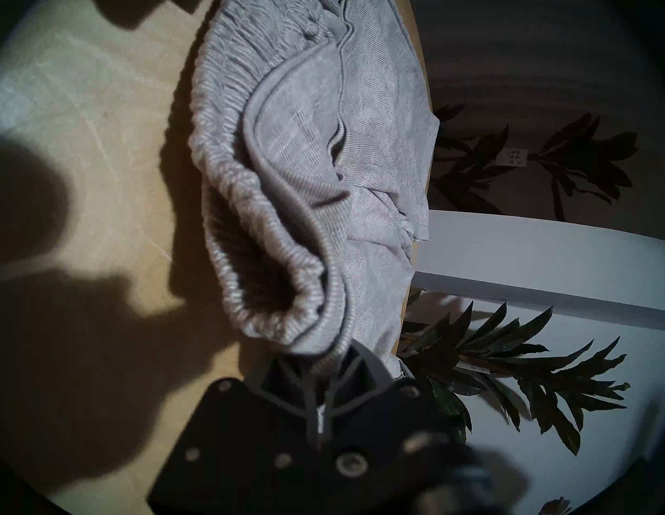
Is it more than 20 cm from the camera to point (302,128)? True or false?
False
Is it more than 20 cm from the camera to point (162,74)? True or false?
False
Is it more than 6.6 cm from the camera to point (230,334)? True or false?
True
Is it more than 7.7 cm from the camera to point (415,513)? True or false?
False
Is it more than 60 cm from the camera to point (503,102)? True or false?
True
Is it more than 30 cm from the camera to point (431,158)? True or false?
True
